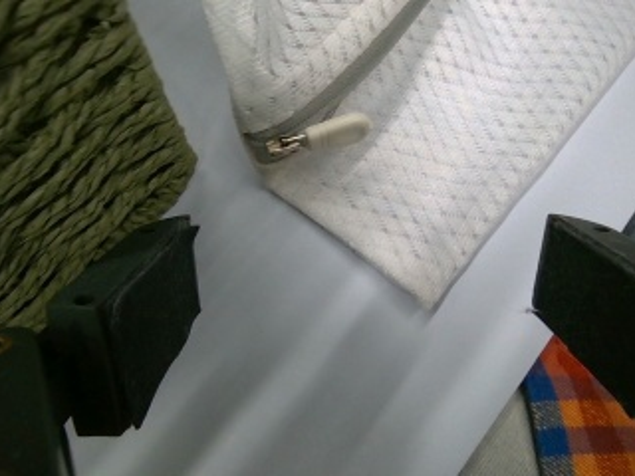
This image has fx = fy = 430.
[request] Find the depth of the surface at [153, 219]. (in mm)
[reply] 136 mm, roughly.
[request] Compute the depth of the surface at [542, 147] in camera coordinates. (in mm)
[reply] Approximately 150 mm.
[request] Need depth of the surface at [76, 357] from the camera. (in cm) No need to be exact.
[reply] I'd say 7 cm.
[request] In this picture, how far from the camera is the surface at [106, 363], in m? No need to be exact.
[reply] The camera is 0.07 m from the surface at [106, 363].
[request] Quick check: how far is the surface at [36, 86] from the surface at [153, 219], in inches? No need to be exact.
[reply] Straight line: 3 in.
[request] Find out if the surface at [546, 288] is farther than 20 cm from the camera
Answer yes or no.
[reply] no
